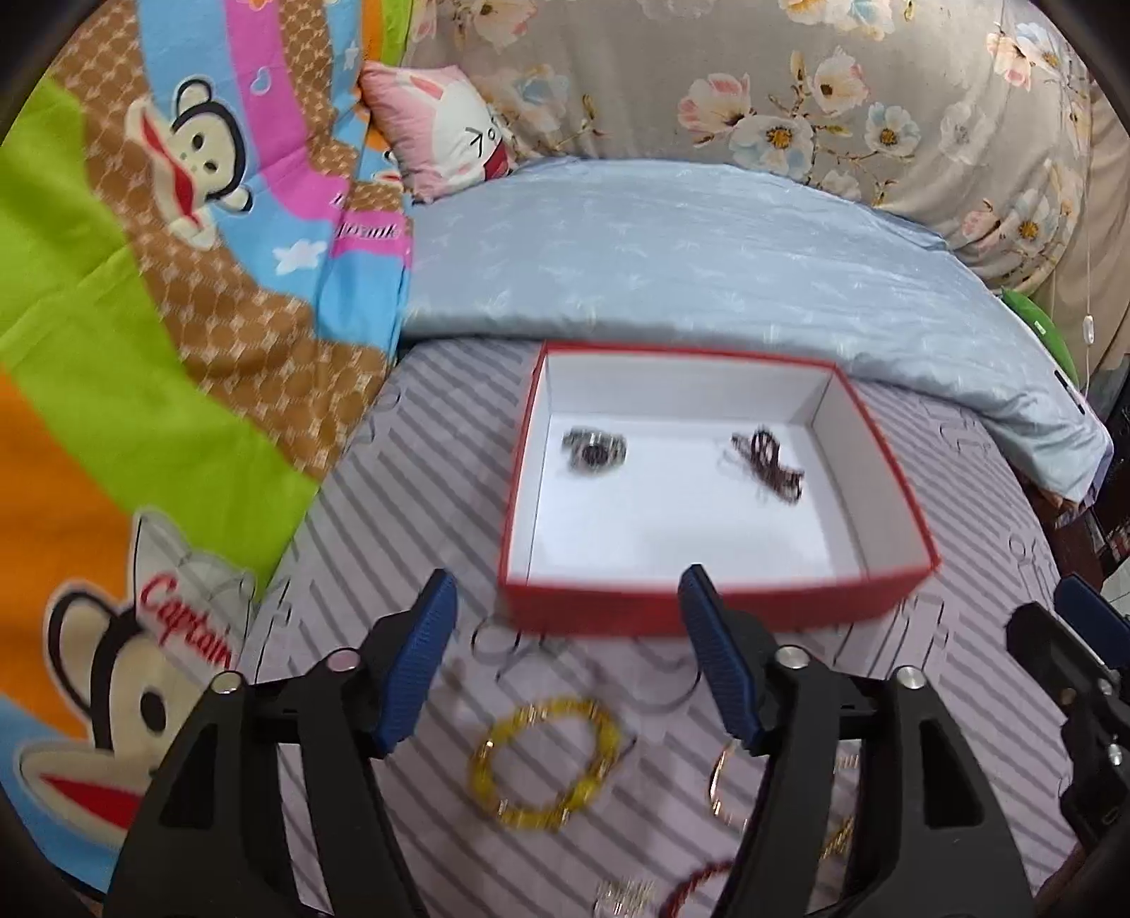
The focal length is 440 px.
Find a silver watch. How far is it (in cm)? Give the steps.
Location: (595, 449)
Edges: (591, 474), (596, 429)
Apparent size = sqrt((596 - 591)^2 + (474 - 429)^2) = 45 px
Physical size: about 3.1 cm
Depth = focal length * physical size / apparent size = 440 * 3.1 / 45 = 30.3 cm
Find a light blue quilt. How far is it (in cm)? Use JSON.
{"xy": [693, 262], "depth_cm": 47.6}
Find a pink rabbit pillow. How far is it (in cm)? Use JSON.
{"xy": [445, 138], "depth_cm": 66.5}
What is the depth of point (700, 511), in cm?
27.3
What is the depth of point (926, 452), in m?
0.302
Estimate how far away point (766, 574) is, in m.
0.237
